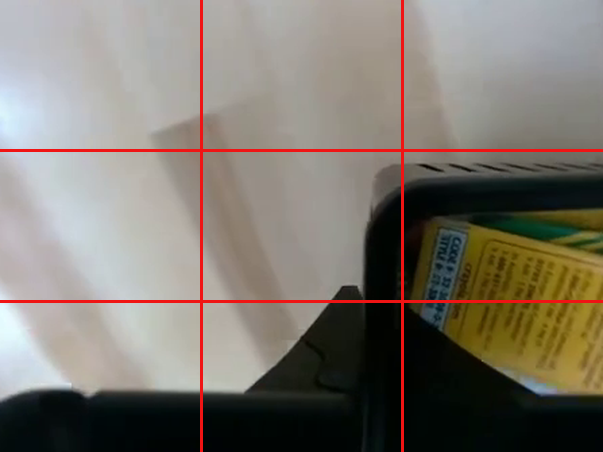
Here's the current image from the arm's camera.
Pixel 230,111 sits 13.3 cm from the camera.
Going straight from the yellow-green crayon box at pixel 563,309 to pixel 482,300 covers 2.0 cm.
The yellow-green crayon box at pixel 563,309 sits 10.7 cm from the camera.
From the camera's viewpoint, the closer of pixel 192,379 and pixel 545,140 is pixel 545,140.
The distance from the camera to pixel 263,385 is 6.1 cm.
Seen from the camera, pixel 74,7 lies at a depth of 12.8 cm.
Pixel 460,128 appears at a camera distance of 12.4 cm.
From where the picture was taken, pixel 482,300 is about 11.0 cm away.
